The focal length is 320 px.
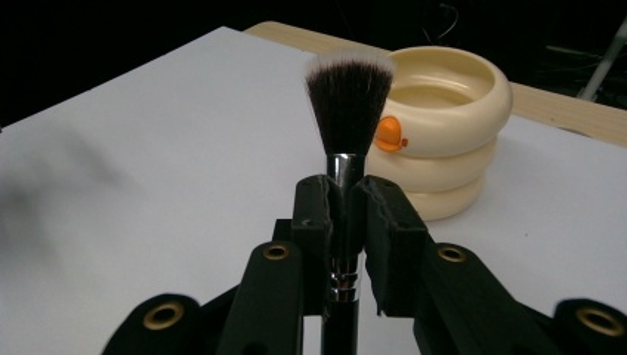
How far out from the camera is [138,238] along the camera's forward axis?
0.270 metres

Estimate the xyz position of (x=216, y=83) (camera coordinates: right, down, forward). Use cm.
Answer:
(-13.2, -12.8, 43.9)

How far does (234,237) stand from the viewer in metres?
0.259

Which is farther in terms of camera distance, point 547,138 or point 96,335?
point 547,138

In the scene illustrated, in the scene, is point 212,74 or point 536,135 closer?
point 536,135

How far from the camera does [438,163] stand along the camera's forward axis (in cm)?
20.1

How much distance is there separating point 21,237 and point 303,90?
31.9 cm

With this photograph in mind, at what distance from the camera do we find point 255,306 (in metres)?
0.051

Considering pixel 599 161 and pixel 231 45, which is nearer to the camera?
pixel 599 161

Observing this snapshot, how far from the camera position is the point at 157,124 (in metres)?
0.387

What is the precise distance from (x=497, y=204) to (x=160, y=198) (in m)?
0.291

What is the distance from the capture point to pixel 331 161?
0.084m

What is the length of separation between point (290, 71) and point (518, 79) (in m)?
1.314

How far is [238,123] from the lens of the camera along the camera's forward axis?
1.205 ft

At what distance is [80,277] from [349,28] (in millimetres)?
1405

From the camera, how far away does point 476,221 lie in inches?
9.44

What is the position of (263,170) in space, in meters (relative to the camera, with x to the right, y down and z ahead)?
(-0.047, -0.006, 0.308)

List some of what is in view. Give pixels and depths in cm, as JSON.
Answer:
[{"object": "cream holder", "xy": [445, 124], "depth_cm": 18.2}]
